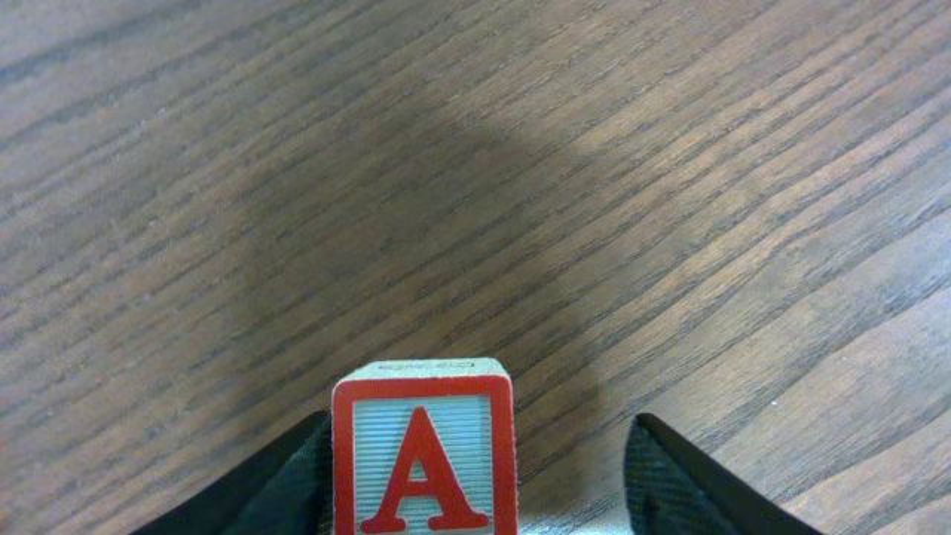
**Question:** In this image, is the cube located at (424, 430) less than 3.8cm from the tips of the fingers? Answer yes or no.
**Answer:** Yes.

